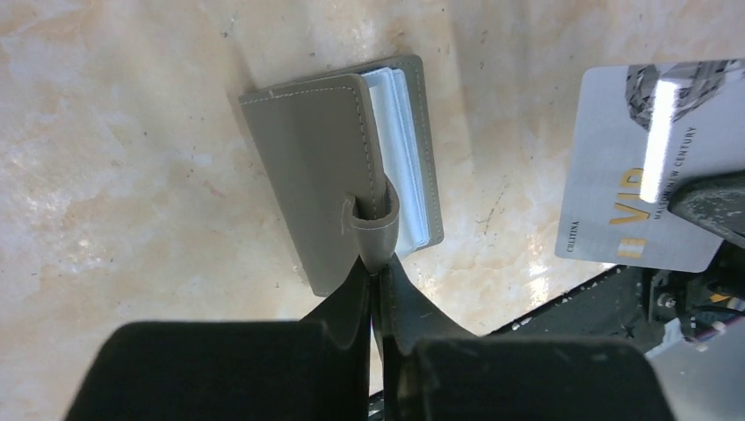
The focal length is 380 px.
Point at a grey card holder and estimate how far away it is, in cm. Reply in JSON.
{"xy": [314, 127], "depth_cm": 12.5}
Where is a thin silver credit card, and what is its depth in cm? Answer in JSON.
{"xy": [661, 114], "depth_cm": 11.3}
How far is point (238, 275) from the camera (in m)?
0.189
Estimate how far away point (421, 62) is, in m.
0.185
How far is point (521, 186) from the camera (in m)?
0.236
